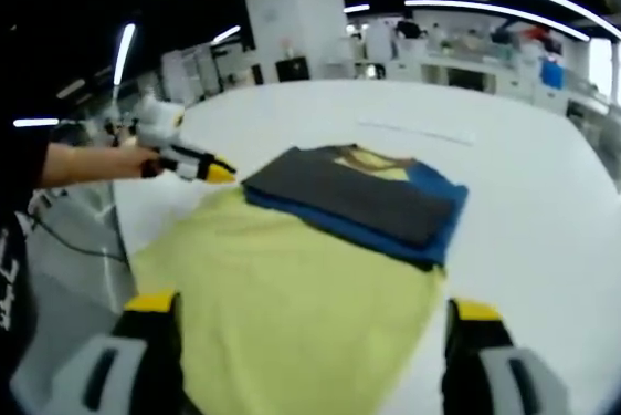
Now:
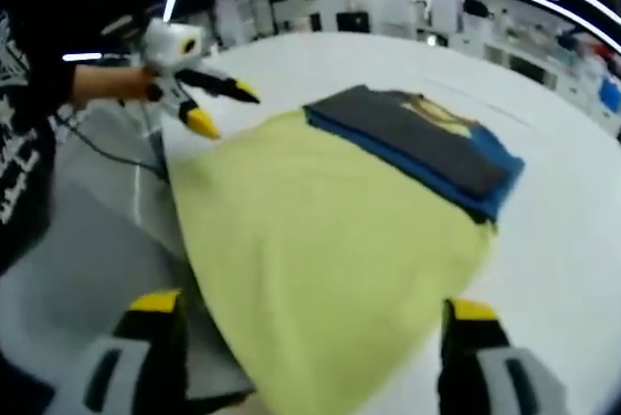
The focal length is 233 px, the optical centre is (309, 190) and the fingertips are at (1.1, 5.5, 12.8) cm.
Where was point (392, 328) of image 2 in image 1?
[352, 390]
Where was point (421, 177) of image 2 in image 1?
[361, 239]
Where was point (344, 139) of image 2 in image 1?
[282, 213]
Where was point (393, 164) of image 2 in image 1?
[332, 230]
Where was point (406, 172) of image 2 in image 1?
[345, 236]
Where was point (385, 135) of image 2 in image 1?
[320, 201]
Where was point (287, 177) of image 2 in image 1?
[231, 261]
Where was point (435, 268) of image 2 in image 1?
[385, 328]
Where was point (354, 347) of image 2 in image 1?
[318, 408]
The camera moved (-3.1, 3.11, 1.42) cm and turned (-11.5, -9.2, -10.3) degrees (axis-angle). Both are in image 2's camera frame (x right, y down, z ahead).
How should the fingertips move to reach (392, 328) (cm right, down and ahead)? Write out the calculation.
In image 1: (352, 390)
Lens distortion: too large to triangulate
Depth by eye ≈ 13.4 cm
Right of the camera ≈ 5.8 cm
Down from the camera ≈ 9.6 cm
From the fingertips = (right, down, depth) − fingertips = (5.8, 9.6, 13.4) − (1.1, 5.5, 12.8) = (4.7, 4.1, 0.6) cm
If I closed now, would that point be between the fingertips? no
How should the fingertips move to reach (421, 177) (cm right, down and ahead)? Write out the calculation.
In image 1: (361, 239)
Lens distortion: too large to triangulate
Depth by eye ≈ 23.3 cm
Right of the camera ≈ 12.3 cm
Down from the camera ≈ -1.4 cm
From the fingertips = (right, down, depth) − fingertips = (12.3, -1.4, 23.3) − (1.1, 5.5, 12.8) = (11.2, -6.9, 10.5) cm
If I closed now, would that point be between the fingertips? no
